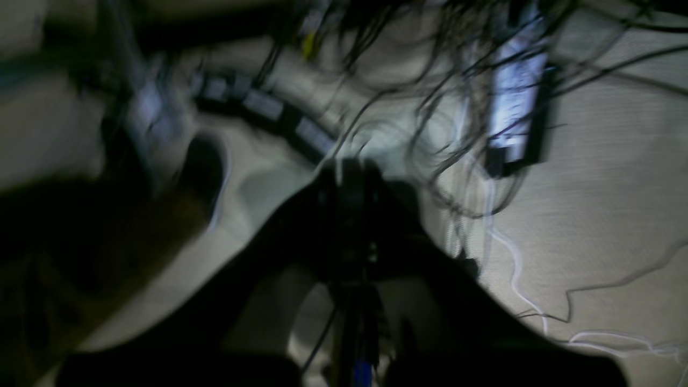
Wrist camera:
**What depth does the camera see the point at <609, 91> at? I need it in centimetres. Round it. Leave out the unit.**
29

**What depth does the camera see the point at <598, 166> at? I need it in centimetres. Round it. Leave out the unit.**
32

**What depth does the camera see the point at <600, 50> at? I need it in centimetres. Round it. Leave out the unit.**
28

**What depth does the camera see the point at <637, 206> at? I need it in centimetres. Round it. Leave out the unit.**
33

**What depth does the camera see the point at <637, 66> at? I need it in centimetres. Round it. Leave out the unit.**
28

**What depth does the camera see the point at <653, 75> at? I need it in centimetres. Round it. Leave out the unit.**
28

